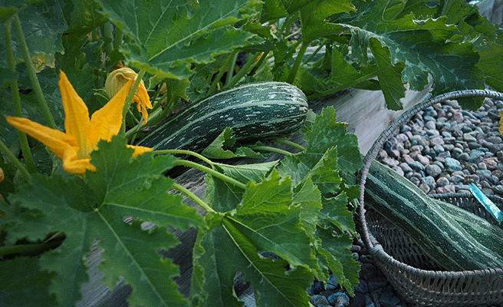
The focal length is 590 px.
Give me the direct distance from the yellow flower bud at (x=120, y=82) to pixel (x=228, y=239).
Around 0.263 metres
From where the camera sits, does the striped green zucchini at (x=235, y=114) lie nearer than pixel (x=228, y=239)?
No
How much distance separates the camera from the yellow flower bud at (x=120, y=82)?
Around 0.809 metres
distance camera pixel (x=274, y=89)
Around 0.984 metres
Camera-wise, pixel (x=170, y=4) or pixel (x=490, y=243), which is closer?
Pixel (x=170, y=4)
